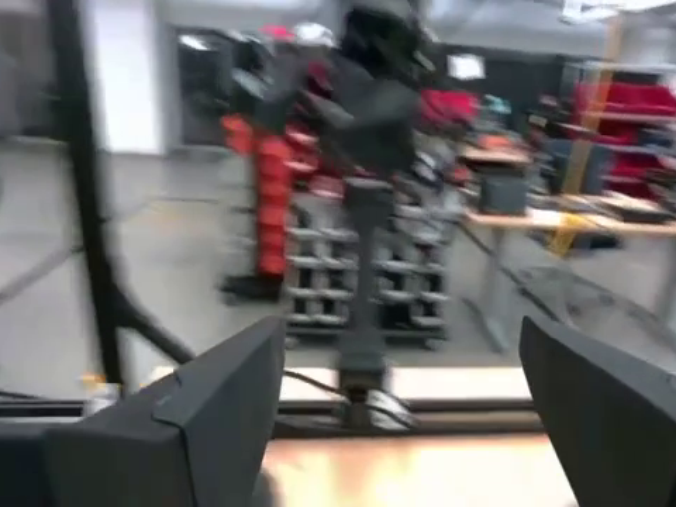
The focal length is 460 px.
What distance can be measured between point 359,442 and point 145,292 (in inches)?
102.67

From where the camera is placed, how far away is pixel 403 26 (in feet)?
1.074

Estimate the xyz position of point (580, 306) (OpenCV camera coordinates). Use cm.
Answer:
(176.0, 38.2, 319.7)

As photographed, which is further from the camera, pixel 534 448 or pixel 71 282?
pixel 71 282

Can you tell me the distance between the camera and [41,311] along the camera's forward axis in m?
2.697

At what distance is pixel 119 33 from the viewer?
203.16 inches

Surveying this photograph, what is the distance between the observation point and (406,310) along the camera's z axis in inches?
102.51

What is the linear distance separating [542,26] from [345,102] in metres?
5.660

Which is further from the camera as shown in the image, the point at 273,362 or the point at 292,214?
the point at 292,214

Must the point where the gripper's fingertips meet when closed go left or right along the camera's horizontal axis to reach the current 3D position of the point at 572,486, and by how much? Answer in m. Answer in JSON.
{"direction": "right", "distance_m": 0.030}

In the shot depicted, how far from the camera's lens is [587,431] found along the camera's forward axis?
3.05 inches

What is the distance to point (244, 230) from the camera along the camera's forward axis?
9.718 feet

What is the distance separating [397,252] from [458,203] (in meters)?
0.431

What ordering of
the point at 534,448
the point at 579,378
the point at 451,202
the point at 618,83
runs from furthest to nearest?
the point at 618,83 → the point at 451,202 → the point at 534,448 → the point at 579,378

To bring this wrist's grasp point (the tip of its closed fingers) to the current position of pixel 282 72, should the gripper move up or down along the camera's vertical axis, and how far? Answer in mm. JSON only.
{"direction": "up", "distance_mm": 151}

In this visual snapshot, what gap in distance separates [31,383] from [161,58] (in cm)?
433.6

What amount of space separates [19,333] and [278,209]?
1.554 meters

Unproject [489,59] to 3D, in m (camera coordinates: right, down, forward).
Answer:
(1.704, -2.173, 5.021)

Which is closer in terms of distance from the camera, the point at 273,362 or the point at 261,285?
the point at 273,362

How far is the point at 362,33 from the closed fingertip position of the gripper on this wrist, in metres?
0.292

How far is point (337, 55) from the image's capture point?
0.342 m

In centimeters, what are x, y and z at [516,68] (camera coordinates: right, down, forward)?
(201.8, -209.2, 504.0)

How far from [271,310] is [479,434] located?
2.169 meters

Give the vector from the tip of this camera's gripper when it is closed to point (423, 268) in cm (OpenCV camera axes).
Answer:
(45.2, 6.2, 234.7)

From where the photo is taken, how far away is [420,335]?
99.76 inches

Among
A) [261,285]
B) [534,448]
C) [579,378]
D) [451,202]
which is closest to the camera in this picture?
[579,378]

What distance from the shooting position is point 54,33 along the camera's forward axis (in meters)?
0.504
